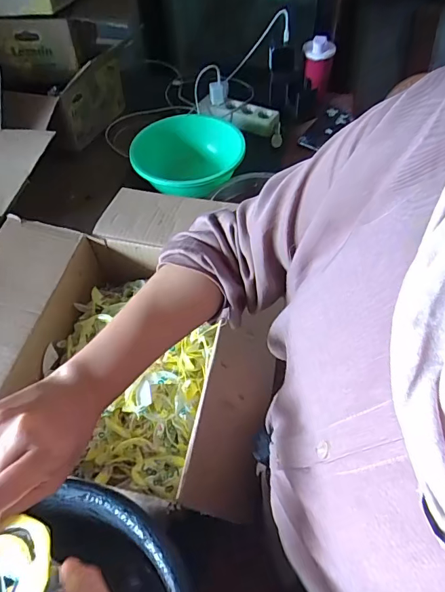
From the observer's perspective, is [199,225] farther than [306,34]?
No

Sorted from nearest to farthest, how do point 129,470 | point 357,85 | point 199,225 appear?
point 199,225
point 129,470
point 357,85

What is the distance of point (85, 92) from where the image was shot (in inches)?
38.11

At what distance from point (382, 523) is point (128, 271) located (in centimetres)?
55.6

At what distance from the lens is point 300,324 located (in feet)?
0.960

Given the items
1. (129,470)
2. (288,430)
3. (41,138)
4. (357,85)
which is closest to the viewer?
(288,430)

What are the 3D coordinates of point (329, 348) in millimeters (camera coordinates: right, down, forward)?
(68, 34, 270)

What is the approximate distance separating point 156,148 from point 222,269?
604mm

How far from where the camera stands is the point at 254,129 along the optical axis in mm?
1023

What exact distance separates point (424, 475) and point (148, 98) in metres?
1.167

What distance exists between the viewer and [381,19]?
1494 mm

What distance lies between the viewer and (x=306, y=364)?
0.288 metres

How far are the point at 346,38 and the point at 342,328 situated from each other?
149.2 cm

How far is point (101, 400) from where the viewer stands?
0.310 m

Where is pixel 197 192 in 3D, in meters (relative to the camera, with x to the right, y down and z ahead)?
(-0.048, -0.203, 0.822)

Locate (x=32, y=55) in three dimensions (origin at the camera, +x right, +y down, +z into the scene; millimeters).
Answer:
(-397, -504, 881)

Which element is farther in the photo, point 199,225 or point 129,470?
point 129,470

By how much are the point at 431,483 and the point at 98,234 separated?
0.587 m

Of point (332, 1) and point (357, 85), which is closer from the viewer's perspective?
point (332, 1)

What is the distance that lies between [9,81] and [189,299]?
0.897m

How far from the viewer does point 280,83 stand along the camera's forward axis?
110.8 centimetres

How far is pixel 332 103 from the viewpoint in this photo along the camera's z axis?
110.6 cm

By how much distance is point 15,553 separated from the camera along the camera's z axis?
0.794ft
